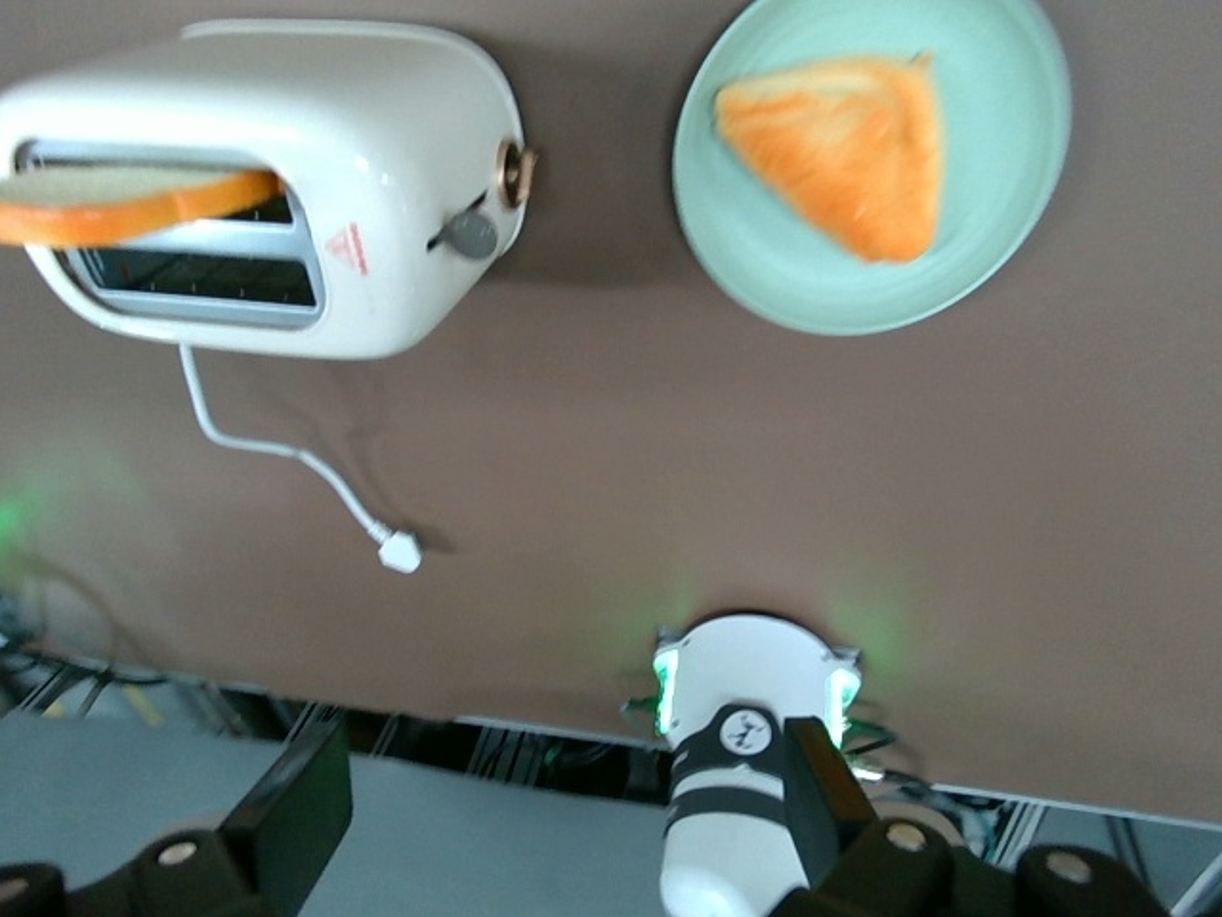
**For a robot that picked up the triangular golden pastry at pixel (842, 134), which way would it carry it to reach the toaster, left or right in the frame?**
left

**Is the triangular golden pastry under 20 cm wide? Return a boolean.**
True

